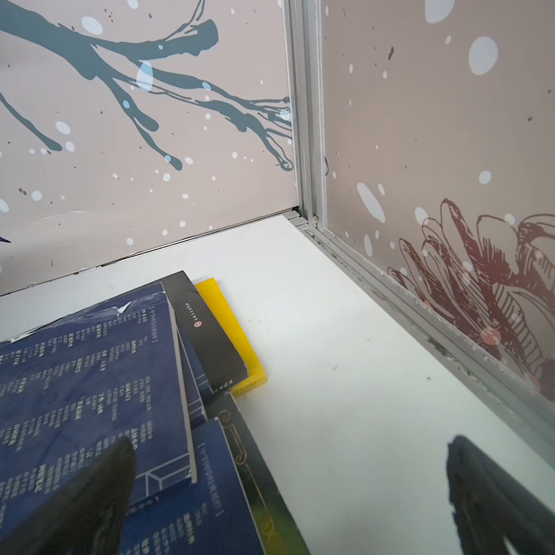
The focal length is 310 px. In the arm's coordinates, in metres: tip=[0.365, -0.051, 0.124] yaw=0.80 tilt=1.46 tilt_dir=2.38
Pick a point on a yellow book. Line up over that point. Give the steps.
Yellow book: at (212, 287)
Spot straight below the gripper: below the image
Error right in the image: about -0.094 m
Error up in the image: about 0.221 m
Image right, in the arm's axes = (cos(yaw), sin(yaw)) = (cos(0.80), sin(0.80)) = (0.697, 0.717)
Image up, in the arm's axes = (-sin(yaw), cos(yaw)) = (-0.717, 0.697)
Move = error right * image right + error up * image up = -0.094 * (0.697, 0.717) + 0.221 * (-0.717, 0.697) = (-0.224, 0.087) m
New position = tip + move = (0.365, -0.051) + (-0.224, 0.087) = (0.141, 0.036) m
Distance to move = sqrt((-0.224)^2 + 0.087^2) = 0.240 m
Already lined up (within 0.02 m)? 0.240 >= 0.02, so no
